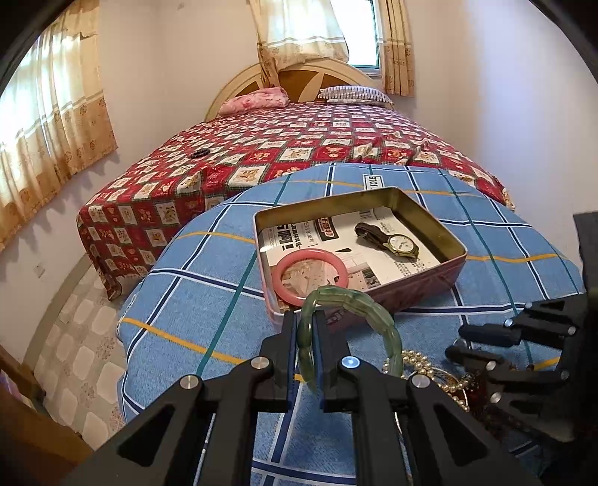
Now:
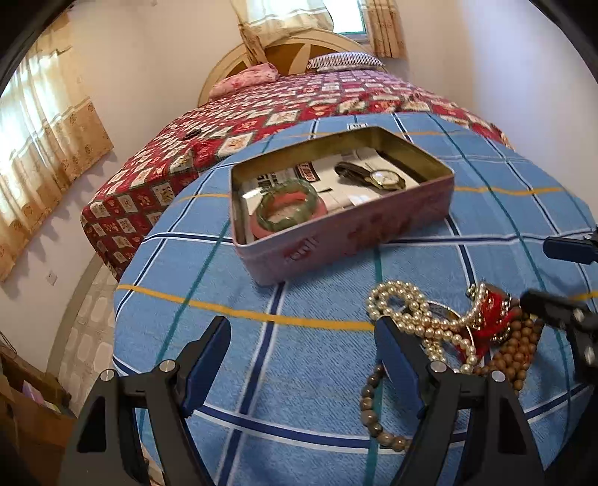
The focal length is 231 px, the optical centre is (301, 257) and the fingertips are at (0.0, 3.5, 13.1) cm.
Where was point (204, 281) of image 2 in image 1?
[226, 332]
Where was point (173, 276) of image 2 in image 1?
[190, 321]
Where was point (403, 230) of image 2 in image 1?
[415, 301]
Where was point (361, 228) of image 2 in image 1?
[384, 301]
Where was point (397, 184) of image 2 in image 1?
[411, 251]
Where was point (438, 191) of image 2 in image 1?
[451, 269]
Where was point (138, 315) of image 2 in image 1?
[156, 359]
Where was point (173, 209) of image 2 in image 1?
[185, 242]
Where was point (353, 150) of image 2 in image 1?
[371, 208]
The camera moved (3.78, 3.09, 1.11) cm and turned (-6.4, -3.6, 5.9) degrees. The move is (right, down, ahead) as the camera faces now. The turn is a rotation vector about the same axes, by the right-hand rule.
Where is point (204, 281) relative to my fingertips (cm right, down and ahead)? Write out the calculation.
Match in image 1: (226, 332)
Lens distortion: small
Without the rotation = (226, 332) rotated by (6.4, 3.6, -5.9) degrees = (250, 310)
Disparity in x = 250 − 204 = 46 px
Pixels from centre = 250 − 301 = -51 px
Depth = (focal length × move right − pixels from centre × move ahead) / disparity = (231 × 3.78 − (-51) × 1.11) / 46 = (873.18 − (-56.61)) / 46 = 929.79 / 46 = 20.2 cm
Right of the camera ≈ -9.1 cm
Down from the camera ≈ 2.2 cm
Offset = (right, down, depth) − fingertips = (-9.1, 2.2, 20.2) − (0.0, 3.5, 13.1) = (-9.1, -1.3, 7.1) cm
If I closed now, would that point be between the fingertips? no
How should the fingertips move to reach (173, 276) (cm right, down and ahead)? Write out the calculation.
Match in image 1: (190, 321)
Lens distortion: too large to triangulate
Estimated depth ≈ 20.0 cm
Right of the camera ≈ -12.5 cm
Down from the camera ≈ 1.8 cm
Offset = (right, down, depth) − fingertips = (-12.5, 1.8, 20.0) − (0.0, 3.5, 13.1) = (-12.5, -1.7, 6.9) cm
If I closed now, would that point be between the fingertips? no
